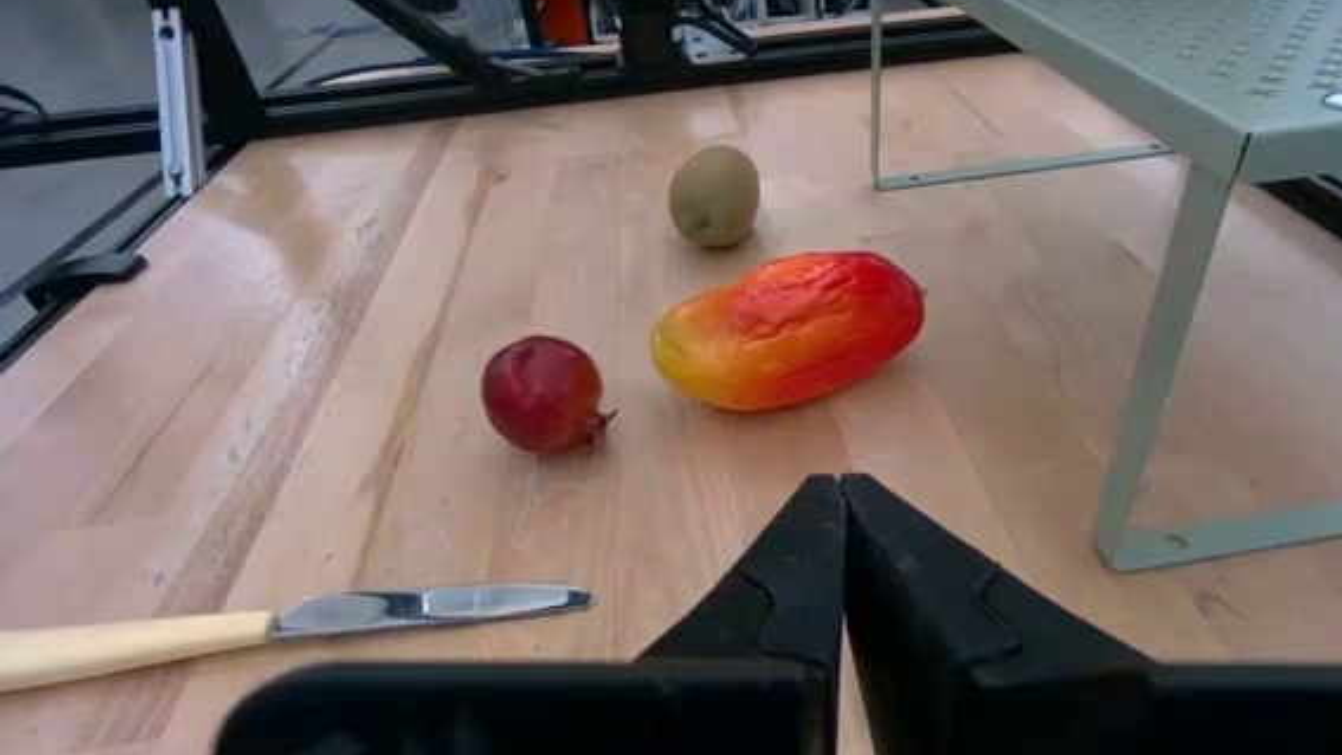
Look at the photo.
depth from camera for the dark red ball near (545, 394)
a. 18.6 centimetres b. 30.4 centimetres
b.
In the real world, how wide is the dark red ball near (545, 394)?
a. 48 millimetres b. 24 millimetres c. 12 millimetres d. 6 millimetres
a.
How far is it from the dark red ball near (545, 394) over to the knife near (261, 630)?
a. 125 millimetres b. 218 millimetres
a.
